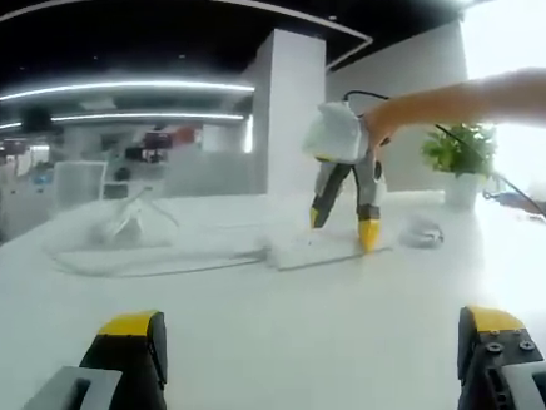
1. the spot at [137, 310] or the spot at [312, 251] nearer to camera
Use a full sentence.
Between the spot at [137, 310] and the spot at [312, 251], the one that comes first in depth is the spot at [137, 310].
2. nearer the camera? the desk at [294, 365] or the spot at [214, 31]
Use a full sentence.
In this photo, of the desk at [294, 365] and the spot at [214, 31], the one closer to the camera is the desk at [294, 365].
3. What's the depth to the spot at [222, 386], in meters? Use a full sentence.
The estimated depth of the spot at [222, 386] from the camera is 0.12 m.
4. Would you say the spot at [228, 78] lies more than 2 m from where the camera is?
yep
